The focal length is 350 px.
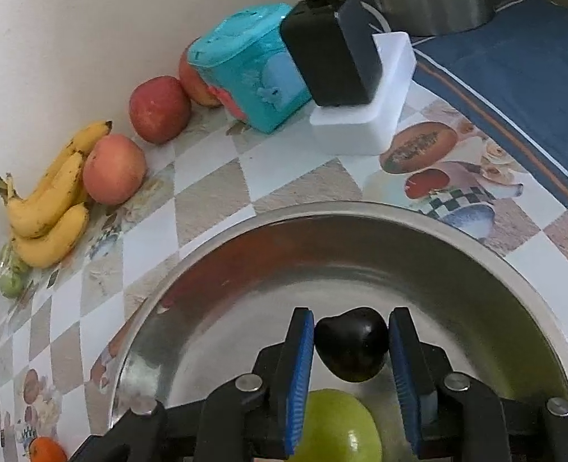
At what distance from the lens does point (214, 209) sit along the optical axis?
254mm

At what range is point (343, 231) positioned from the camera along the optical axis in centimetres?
16.0

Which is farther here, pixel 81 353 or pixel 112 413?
pixel 81 353

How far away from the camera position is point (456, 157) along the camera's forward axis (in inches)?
7.12

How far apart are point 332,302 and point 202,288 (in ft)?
0.240

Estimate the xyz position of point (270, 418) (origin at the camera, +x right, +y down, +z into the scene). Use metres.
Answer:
(-0.005, 0.043, 0.071)

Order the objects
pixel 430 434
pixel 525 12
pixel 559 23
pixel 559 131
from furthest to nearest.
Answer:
pixel 525 12, pixel 559 23, pixel 559 131, pixel 430 434

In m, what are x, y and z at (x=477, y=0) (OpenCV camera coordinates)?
(0.168, -0.219, 0.230)

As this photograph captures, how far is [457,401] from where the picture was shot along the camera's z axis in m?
0.065

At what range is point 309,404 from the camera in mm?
117

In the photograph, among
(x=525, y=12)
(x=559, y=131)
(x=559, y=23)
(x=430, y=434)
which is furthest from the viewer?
(x=525, y=12)

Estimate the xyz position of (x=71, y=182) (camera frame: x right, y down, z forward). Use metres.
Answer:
(-0.238, -0.051, 0.326)

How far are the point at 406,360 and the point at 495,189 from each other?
0.402ft

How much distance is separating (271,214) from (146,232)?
0.155 m

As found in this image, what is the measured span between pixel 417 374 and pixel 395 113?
181 mm

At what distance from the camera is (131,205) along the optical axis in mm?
322

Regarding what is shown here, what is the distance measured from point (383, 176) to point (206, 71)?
152 mm

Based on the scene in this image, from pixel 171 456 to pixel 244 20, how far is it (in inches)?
10.36

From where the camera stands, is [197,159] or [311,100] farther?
[197,159]

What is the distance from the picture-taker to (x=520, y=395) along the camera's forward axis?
9.7cm

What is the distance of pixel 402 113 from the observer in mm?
220

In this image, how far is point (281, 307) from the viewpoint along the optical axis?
0.182m

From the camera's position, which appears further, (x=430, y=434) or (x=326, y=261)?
(x=326, y=261)
